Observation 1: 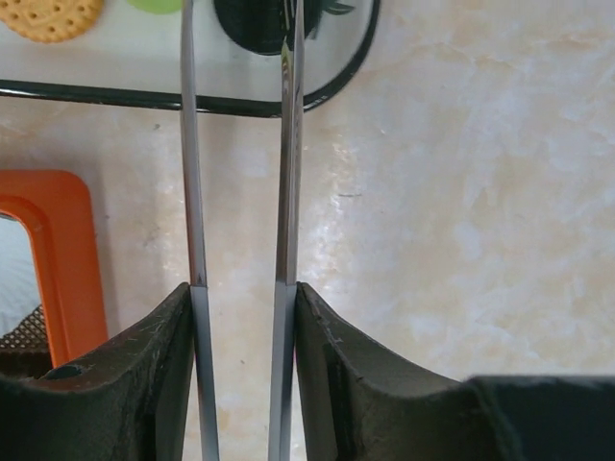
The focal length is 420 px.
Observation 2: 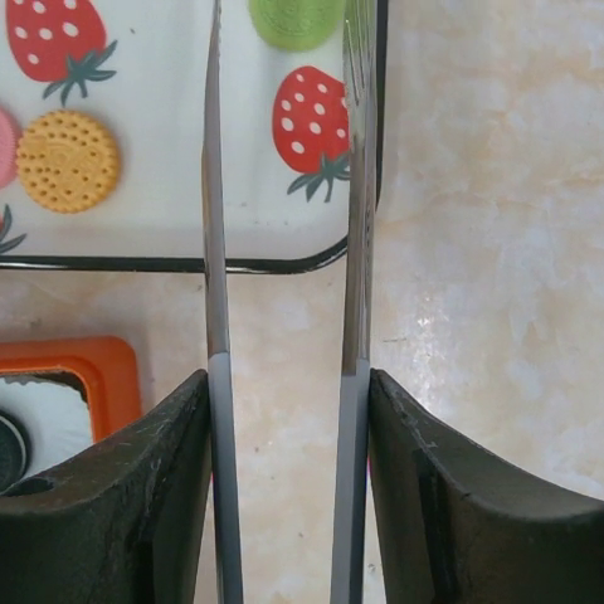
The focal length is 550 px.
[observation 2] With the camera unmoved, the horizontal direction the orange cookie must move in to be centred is right.
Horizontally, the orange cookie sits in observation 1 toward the left.
